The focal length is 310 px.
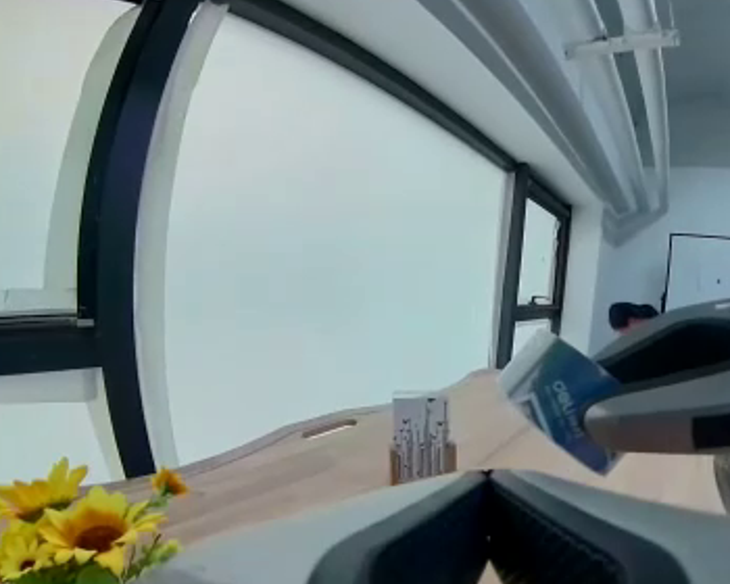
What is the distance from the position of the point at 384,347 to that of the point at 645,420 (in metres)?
1.101

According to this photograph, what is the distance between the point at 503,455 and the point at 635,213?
268.9 centimetres

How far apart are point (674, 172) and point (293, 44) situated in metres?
2.898

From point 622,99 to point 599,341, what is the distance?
173.9 centimetres

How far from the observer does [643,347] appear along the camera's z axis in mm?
118

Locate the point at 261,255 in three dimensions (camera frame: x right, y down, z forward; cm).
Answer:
(-28.5, -9.9, 89.9)

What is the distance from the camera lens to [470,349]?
1480mm

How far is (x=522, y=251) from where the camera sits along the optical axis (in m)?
1.515

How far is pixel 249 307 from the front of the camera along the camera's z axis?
894mm

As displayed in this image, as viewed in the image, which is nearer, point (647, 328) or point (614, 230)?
point (647, 328)

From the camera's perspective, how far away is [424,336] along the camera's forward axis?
4.232 feet

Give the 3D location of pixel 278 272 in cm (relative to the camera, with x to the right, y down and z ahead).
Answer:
(-24.6, -5.6, 93.1)

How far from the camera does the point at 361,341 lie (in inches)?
43.81

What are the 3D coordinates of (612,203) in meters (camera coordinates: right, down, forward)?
(1.873, -0.745, 1.900)

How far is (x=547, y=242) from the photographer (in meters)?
1.835

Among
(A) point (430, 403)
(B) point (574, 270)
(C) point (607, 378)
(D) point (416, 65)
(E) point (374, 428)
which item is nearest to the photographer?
(C) point (607, 378)

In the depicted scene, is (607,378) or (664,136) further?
(664,136)

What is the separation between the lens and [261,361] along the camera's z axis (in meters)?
0.926

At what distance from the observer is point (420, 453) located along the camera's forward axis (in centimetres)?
44.4

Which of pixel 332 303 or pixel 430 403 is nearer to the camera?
pixel 430 403

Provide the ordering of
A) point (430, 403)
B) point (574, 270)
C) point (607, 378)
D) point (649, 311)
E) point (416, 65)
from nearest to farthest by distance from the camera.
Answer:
point (607, 378)
point (430, 403)
point (416, 65)
point (649, 311)
point (574, 270)

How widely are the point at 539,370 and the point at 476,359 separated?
1.502 metres

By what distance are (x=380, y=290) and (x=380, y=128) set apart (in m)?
0.573
